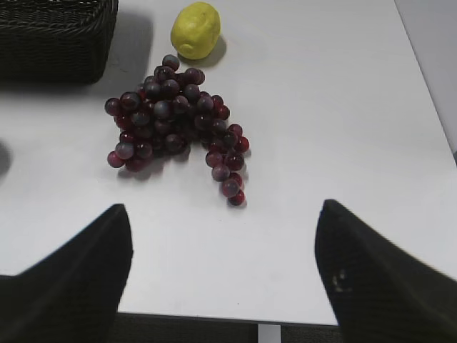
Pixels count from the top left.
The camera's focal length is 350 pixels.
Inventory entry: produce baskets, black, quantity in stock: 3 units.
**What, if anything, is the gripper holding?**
Nothing

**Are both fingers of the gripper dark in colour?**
Yes, both are dark.

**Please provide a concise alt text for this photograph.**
Dark grapes and a yellow fruit rest on a white table in front of an open gripper.

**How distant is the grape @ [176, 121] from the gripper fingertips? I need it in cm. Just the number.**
30.1

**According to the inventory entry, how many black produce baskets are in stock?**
The inventory entry lists 3 units in stock.

